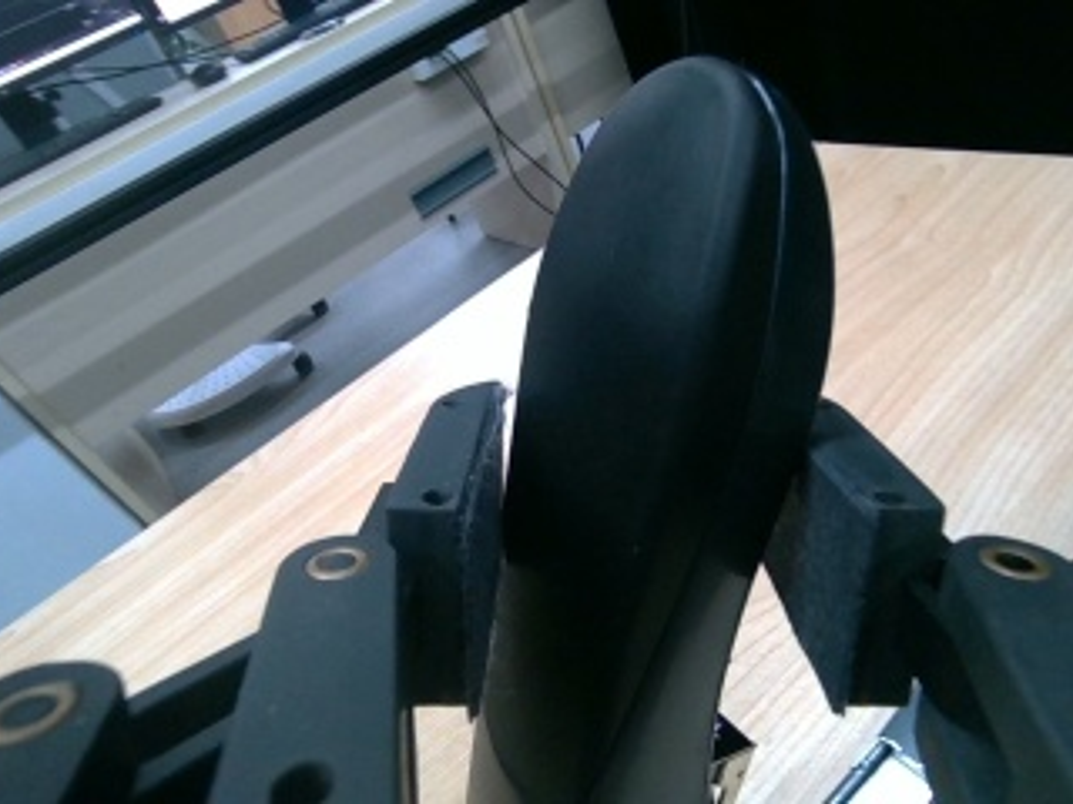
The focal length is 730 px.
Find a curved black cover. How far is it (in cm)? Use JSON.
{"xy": [685, 296], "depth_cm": 7.7}
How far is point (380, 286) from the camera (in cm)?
221.5
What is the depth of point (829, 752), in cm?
24.1
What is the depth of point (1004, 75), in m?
1.156
